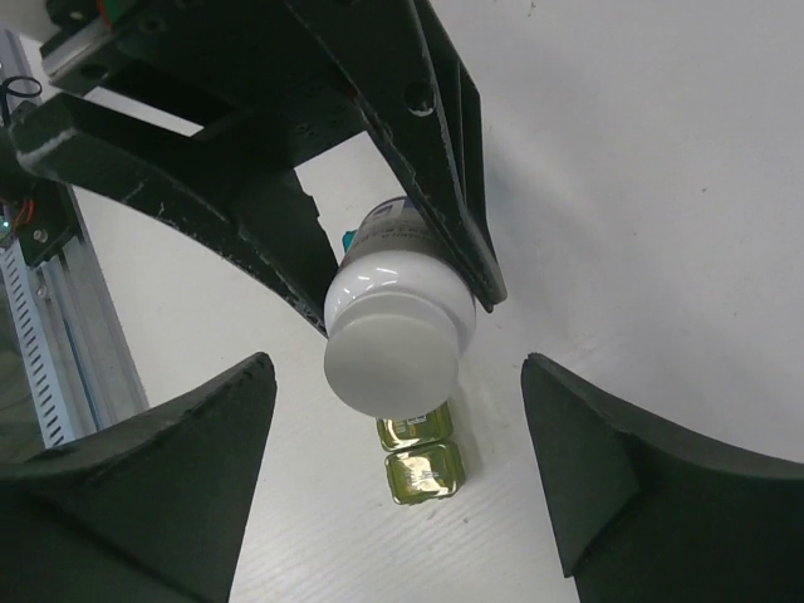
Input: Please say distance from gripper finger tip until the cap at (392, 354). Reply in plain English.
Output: Measured at the fingertips, my distance to the cap at (392, 354) is 0.6 in.
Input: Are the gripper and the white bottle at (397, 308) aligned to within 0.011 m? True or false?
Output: False.
